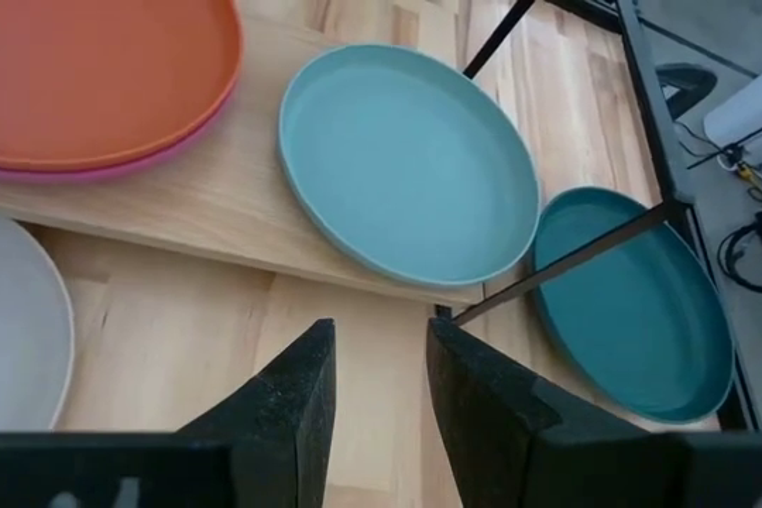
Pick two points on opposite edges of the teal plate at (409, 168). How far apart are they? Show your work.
Real span ≈ 18.9 cm
Edge pixels: (306, 65), (508, 267)
Apparent span = sqrt((508 - 306)^2 + (267 - 65)^2) = 286 px
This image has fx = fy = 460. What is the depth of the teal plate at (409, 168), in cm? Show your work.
Depth = focal length * real span / apparent span = 460 * 18.9 / 286 = 30.4 cm
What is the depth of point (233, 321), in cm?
27.3
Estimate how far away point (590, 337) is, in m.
0.36
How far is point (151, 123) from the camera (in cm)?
25.0
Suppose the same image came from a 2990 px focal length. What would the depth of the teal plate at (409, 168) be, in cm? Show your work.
Depth = focal length * real span / apparent span = 2990 * 18.9 / 286 = 197.6 cm
